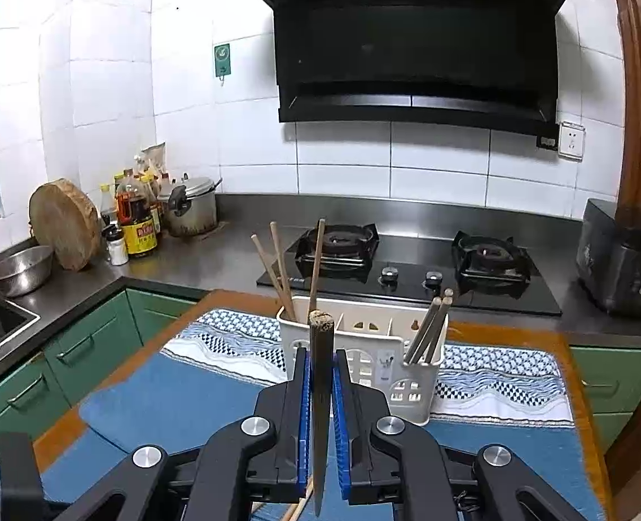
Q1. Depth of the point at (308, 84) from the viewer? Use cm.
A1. 102.8 cm.

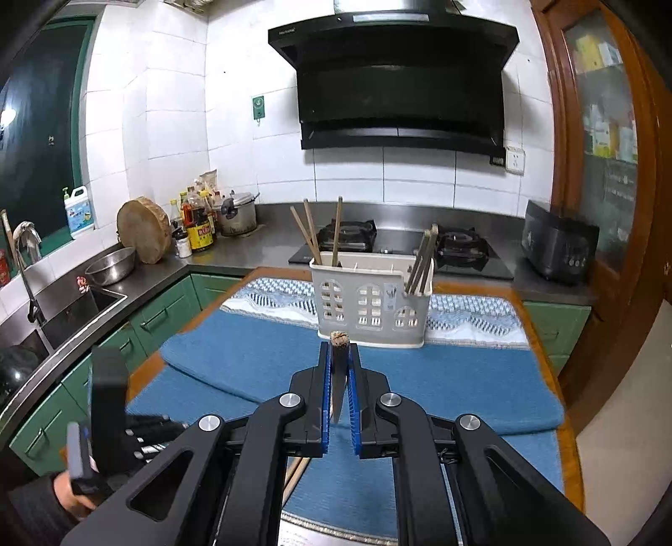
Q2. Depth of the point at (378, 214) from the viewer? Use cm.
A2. 114.6 cm.

